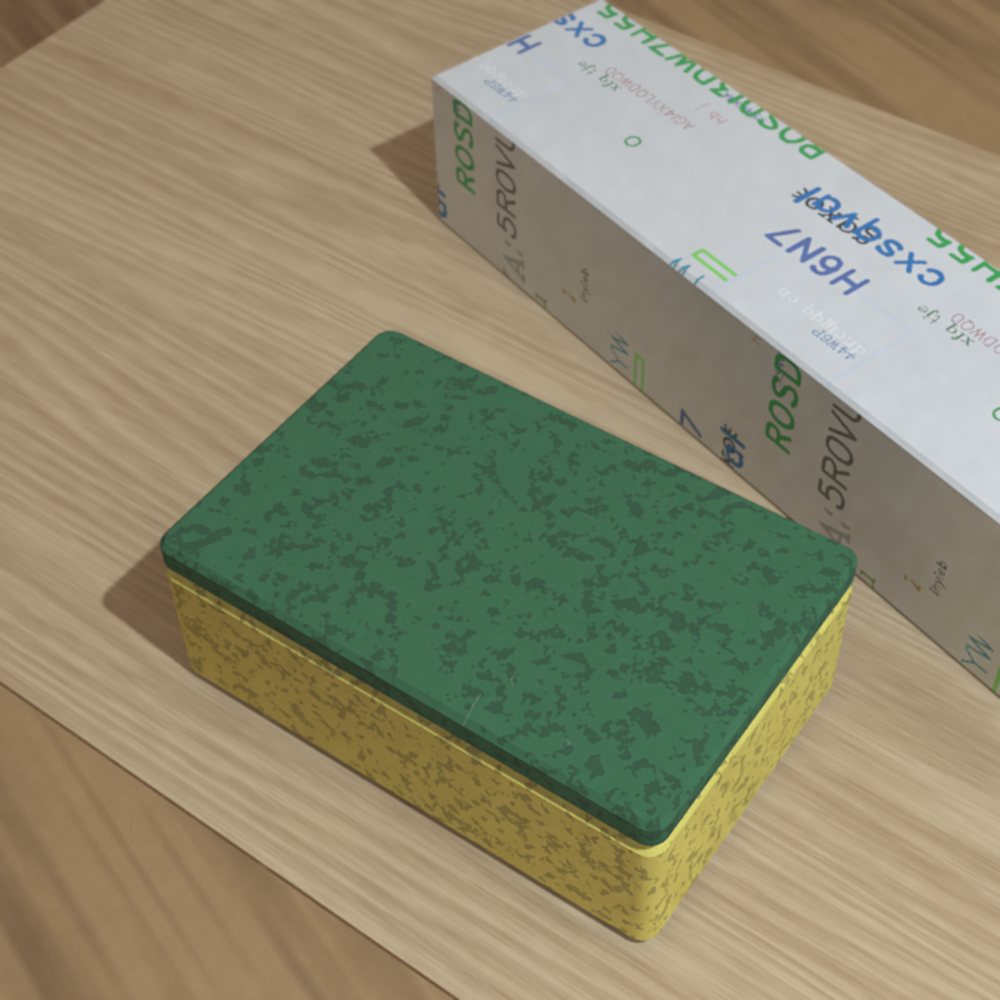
Need depth of the sponge at (514, 622) from the camera. Report lengths in mm. Leave out the unit.
Answer:
267
What is the depth value of point (142, 528) (mm)? Leave out the unit.
Answer:
328
From the camera, how far is point (643, 254) (mm)? Leave out the unit.
Answer:
323
If you measured straight from point (543, 870) to the sponge at (514, 622) with a ruler, what would you get (mm)? Leave out the unit.
Answer:
39
What depth would a depth sensor at the camera report for point (543, 870) (mm)? Leave out the unit.
Answer:
272
